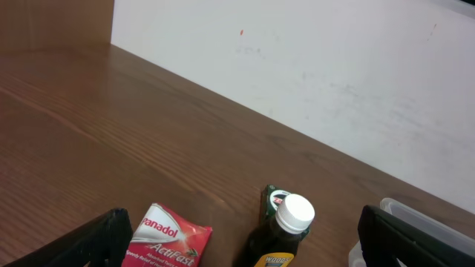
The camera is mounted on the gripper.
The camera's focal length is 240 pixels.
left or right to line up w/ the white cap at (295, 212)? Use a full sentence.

The white cap at (295, 212) is positioned to the gripper's right.

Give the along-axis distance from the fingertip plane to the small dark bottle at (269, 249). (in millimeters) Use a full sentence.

The forward distance from the fingertips along the gripper's pointing direction to the small dark bottle at (269, 249) is 78 millimeters.

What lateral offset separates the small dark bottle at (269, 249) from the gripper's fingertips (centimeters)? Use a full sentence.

The left-right offset of the small dark bottle at (269, 249) with respect to the end effector is 2.8 centimeters to the right.

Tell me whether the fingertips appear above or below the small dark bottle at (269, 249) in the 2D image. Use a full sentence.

In the 2D image, the fingertips are above the small dark bottle at (269, 249).

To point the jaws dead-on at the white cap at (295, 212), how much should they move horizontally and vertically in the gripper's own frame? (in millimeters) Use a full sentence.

To line the gripper up with the white cap at (295, 212) in its own frame, it should move 48 millimeters to the right and 77 millimeters down.

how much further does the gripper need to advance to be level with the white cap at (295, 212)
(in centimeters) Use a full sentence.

Only counting the approach direction, the white cap at (295, 212) is forward of the fingertip plane by 8.3 centimeters.

